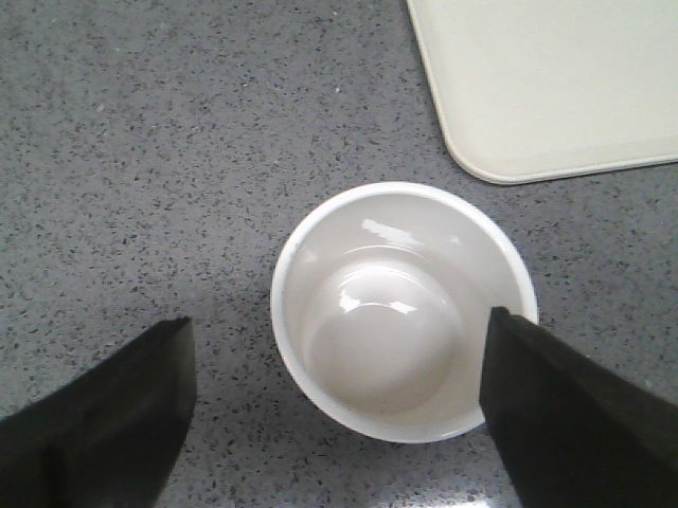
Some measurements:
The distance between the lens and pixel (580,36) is 33 cm.
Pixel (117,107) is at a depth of 31 cm.
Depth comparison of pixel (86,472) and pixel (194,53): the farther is pixel (194,53).
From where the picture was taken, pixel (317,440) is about 25 cm away.
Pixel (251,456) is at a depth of 24 cm.
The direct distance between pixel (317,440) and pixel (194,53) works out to 24 cm.
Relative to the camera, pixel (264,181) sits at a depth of 30 cm.
